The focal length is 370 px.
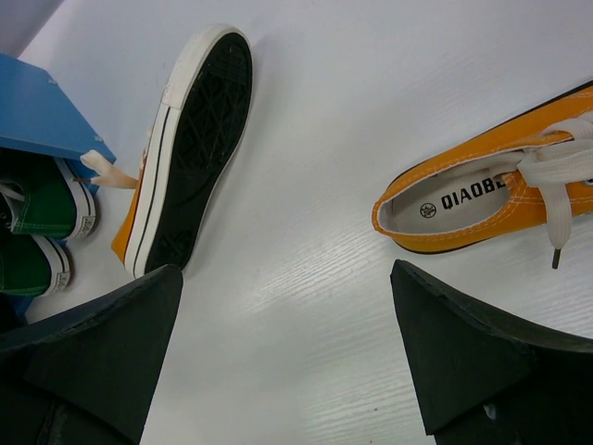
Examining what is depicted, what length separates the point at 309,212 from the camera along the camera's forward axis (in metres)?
0.321

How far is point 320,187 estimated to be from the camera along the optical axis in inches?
12.48

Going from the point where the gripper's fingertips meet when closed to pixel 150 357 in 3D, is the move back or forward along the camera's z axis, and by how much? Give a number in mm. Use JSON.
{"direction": "back", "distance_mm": 31}

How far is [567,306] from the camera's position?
9.39 inches

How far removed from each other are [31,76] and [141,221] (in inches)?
13.15

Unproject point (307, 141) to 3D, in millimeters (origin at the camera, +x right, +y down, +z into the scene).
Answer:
(8, -74, 323)

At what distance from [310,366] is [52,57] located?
0.526 metres

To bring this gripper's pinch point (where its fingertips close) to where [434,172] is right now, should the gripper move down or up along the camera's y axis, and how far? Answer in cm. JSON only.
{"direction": "up", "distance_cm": 5.1}

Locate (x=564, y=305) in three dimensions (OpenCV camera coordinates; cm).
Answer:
(17.6, 5.3, 23.9)

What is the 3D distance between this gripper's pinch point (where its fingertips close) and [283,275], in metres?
0.184

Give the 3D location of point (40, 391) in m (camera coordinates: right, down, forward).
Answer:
(-0.049, 0.032, 0.069)

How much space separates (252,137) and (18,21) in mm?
410

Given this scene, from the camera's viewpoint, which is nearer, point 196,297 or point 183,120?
point 183,120

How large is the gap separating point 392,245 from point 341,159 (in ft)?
0.272

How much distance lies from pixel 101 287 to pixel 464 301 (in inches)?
17.56

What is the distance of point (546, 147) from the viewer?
186mm

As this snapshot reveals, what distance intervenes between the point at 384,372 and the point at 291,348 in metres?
0.084

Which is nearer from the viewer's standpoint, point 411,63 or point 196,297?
point 411,63

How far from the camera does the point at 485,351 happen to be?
75mm

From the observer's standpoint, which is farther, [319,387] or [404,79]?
[319,387]

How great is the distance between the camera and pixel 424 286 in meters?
0.112

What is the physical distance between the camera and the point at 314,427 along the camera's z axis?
0.314 m

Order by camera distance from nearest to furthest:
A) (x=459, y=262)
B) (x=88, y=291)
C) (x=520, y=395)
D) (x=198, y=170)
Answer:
(x=520, y=395)
(x=459, y=262)
(x=198, y=170)
(x=88, y=291)

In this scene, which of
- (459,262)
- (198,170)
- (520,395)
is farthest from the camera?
(198,170)

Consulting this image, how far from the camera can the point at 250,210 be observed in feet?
1.142

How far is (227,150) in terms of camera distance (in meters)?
0.338

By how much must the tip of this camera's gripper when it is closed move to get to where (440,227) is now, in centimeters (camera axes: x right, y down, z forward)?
(10.4, -1.7, 10.6)
